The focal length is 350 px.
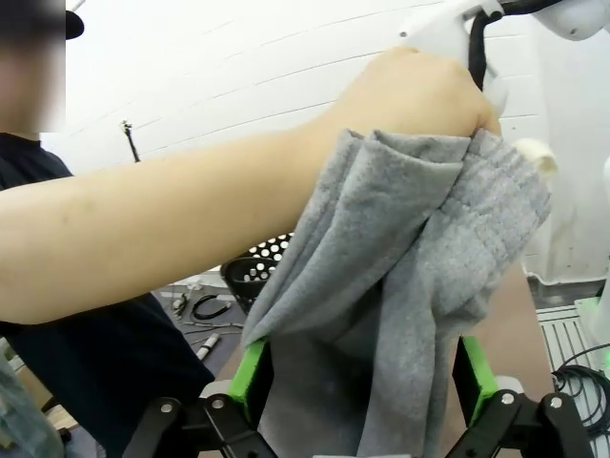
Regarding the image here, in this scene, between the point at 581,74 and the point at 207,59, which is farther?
the point at 207,59

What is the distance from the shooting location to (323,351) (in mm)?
130

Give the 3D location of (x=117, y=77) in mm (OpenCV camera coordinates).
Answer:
(-1322, -1102, 2027)

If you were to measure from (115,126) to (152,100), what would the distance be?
17.68 inches

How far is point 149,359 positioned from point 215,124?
5.567 feet

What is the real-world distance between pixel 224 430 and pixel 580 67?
1901 millimetres

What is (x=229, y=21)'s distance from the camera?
1.646 m

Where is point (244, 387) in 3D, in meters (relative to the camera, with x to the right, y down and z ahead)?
(-0.019, 0.049, 0.100)

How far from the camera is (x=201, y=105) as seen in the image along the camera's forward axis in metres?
1.921

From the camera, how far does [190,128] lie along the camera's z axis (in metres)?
2.021

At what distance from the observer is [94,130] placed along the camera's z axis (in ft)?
7.587

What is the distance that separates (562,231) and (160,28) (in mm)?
2656

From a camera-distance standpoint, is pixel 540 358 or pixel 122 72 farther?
pixel 122 72

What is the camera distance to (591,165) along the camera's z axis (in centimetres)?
130.4

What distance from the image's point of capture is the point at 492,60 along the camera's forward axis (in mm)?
1314

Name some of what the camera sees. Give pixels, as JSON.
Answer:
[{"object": "grey fabric", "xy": [411, 285]}]

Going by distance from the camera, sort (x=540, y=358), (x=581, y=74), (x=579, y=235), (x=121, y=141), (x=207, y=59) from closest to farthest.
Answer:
(x=540, y=358) < (x=581, y=74) < (x=579, y=235) < (x=207, y=59) < (x=121, y=141)

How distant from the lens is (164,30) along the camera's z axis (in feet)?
5.796
